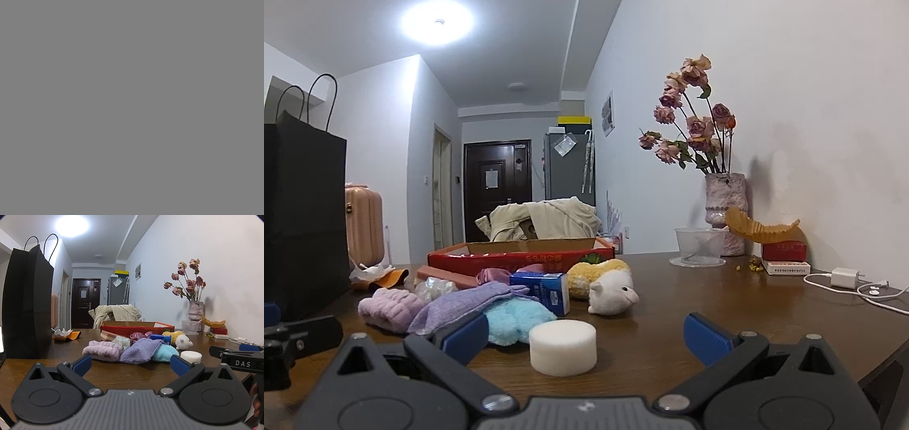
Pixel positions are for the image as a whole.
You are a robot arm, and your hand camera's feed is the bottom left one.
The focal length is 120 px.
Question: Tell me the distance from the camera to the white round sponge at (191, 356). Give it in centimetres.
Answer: 27.8 cm.

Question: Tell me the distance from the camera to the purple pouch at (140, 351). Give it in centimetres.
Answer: 29.4 cm.

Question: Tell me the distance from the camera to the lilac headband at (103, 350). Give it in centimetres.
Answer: 30.0 cm.

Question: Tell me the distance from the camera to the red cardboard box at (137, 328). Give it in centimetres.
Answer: 51.0 cm.

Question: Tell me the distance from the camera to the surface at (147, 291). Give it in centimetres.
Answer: 215.0 cm.

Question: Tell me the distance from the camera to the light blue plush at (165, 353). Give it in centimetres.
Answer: 31.4 cm.

